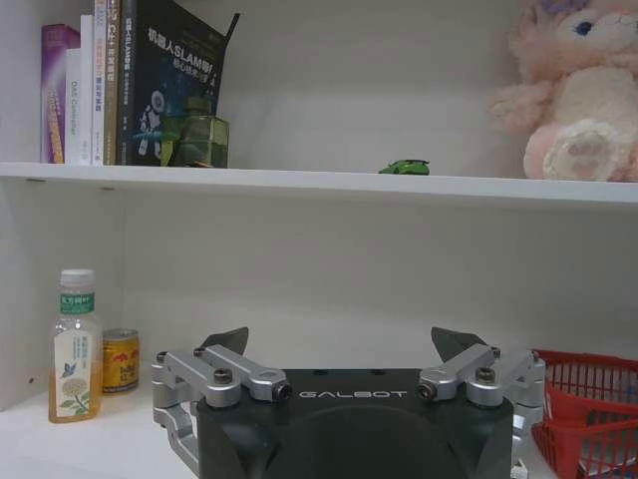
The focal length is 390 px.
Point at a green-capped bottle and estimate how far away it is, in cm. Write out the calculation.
Location: (75, 344)
Endpoints: (74, 421), (80, 269)
Size in pixels = √((80 − 74)² + (421 − 269)²) = 152 px
True size ≈ 20.4 cm
Distance from the camera = focal length × true size / size in pixels = 390 × 20.4 / 152 = 52.3 cm
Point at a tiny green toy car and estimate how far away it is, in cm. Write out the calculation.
Location: (404, 166)
Endpoints: (384, 167), (428, 167)
Size in pixels = 428 − 384 = 44 px
True size ≈ 5.4 cm
Distance from the camera = focal length × true size / size in pixels = 390 × 5.4 / 44 = 47.9 cm
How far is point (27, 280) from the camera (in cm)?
56.4
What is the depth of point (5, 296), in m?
0.535
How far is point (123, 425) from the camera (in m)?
0.525
